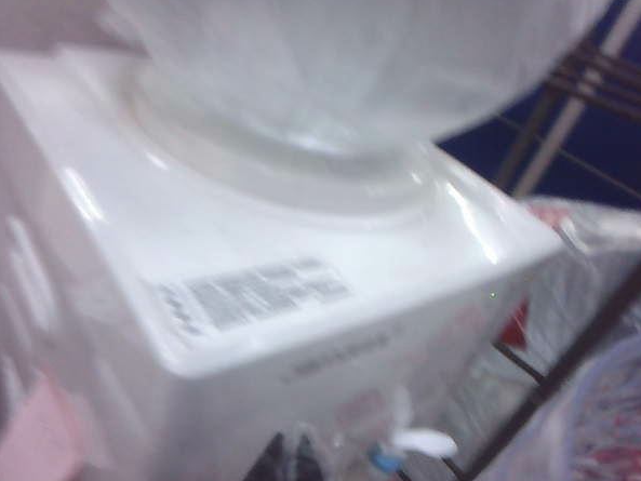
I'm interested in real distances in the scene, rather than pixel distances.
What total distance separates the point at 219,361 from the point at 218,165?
11.1cm

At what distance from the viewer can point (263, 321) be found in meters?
0.180

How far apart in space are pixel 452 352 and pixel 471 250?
0.264 ft

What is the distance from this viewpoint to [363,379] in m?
0.250

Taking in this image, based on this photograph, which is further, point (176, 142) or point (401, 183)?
point (401, 183)

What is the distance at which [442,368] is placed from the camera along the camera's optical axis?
33.0 cm

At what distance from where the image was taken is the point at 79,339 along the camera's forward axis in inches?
9.15

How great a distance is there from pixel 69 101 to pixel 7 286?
155mm

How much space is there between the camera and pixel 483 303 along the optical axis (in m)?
0.301

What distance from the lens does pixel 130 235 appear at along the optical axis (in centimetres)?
19.5

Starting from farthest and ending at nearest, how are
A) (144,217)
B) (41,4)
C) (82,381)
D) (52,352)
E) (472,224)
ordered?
(41,4), (472,224), (52,352), (82,381), (144,217)

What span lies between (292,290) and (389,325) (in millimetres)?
56

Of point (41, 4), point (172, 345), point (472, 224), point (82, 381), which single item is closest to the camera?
point (172, 345)

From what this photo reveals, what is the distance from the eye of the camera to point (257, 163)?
0.799ft

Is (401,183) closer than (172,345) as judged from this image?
No

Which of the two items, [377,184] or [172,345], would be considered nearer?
[172,345]

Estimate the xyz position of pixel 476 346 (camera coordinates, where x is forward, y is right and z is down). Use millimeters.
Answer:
(352, 113, 77)

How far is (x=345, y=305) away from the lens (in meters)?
0.204

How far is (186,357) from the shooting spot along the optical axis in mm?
158

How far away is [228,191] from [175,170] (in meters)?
0.028

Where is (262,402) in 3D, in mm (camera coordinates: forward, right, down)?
(198, -23, 65)

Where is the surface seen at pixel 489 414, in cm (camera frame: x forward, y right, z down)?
(66.5, 23.1, 23.9)

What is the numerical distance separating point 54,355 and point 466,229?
0.815ft
